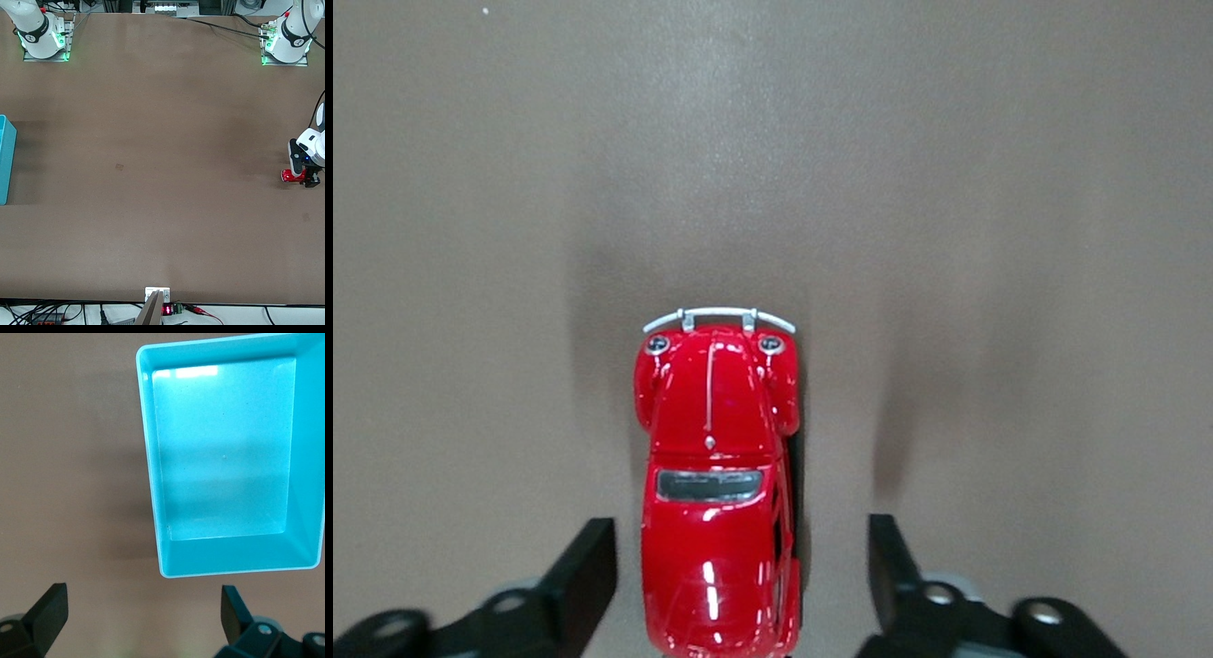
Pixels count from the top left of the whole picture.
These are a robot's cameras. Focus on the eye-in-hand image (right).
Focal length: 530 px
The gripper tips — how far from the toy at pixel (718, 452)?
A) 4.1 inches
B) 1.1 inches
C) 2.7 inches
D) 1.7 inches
D
